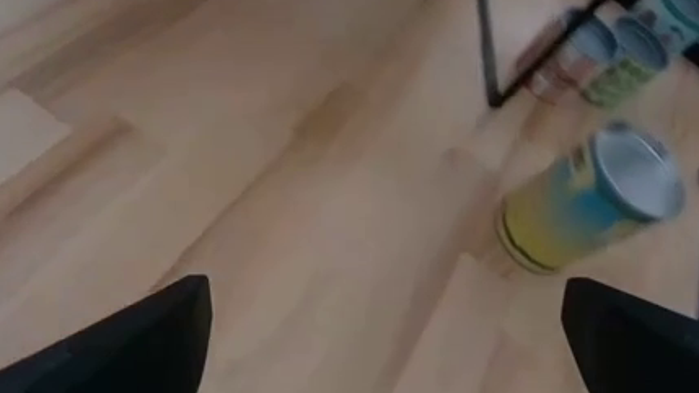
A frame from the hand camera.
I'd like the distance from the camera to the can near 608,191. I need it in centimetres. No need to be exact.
30 cm
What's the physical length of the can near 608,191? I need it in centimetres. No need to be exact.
12 cm
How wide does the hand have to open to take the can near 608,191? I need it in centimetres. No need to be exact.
6 cm
